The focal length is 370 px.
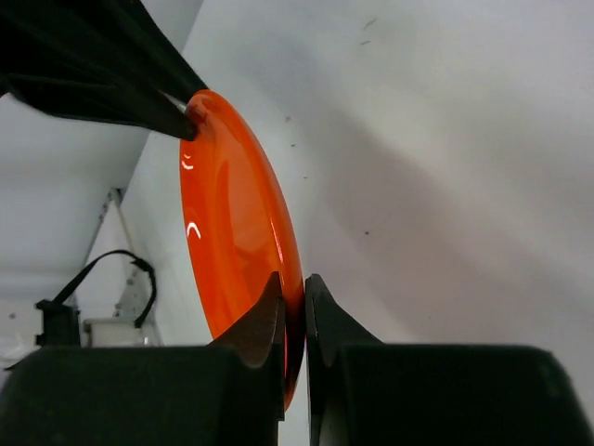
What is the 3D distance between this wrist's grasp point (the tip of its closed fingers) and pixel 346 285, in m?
0.16

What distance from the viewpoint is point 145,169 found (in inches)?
25.22

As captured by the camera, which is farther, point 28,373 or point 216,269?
point 216,269

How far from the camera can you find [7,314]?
0.41 metres

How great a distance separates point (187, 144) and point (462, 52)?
7.84 inches

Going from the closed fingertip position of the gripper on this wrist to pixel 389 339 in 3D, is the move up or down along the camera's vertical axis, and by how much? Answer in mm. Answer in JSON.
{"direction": "down", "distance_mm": 61}

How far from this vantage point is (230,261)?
7.81 inches

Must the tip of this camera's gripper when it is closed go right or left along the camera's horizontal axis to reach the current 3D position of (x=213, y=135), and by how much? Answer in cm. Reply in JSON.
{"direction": "left", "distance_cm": 4.0}

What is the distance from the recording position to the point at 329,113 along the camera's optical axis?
13.32 inches

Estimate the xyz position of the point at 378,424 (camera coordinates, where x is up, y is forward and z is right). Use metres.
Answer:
(-0.020, 0.037, 0.008)

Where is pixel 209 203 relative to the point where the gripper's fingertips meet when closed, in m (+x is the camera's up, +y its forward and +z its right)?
(0.035, 0.054, -0.050)

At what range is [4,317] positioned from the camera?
408mm

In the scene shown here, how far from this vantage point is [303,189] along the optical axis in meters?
0.35

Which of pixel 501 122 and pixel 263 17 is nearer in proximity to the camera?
pixel 501 122

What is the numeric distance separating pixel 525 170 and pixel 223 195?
0.585ft

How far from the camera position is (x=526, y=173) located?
0.711 feet

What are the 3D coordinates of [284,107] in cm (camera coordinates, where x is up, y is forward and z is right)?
(12.7, 38.6, -2.0)

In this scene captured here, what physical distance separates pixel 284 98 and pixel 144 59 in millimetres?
240

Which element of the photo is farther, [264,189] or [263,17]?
[263,17]

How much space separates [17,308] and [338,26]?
0.47m

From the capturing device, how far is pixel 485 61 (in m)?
0.24

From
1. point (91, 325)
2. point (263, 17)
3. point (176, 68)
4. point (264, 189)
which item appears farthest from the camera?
point (91, 325)

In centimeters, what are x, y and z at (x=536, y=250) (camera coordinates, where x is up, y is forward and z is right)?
(-1.3, 20.9, 13.5)

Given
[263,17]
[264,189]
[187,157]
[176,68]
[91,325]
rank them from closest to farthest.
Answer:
[264,189], [176,68], [187,157], [263,17], [91,325]

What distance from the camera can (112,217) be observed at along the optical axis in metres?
0.71

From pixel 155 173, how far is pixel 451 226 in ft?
1.66

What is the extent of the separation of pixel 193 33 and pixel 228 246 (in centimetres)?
49.5
